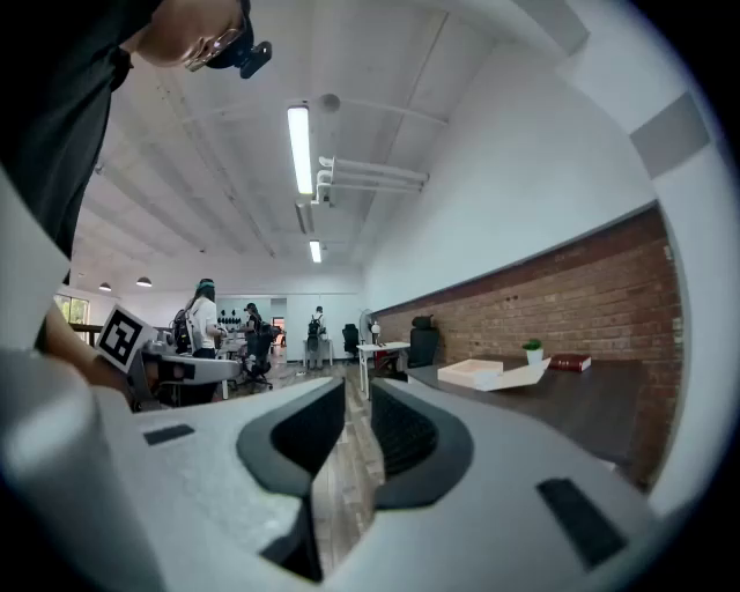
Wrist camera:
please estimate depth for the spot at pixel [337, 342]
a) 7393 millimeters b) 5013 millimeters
b
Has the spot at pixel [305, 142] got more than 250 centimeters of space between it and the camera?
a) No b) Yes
a
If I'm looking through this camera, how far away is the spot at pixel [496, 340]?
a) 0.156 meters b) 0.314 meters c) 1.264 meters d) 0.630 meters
c
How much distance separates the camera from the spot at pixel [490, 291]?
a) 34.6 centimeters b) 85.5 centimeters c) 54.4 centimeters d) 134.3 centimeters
d
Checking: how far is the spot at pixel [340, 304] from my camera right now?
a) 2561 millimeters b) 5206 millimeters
b
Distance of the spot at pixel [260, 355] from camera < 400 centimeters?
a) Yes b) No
a
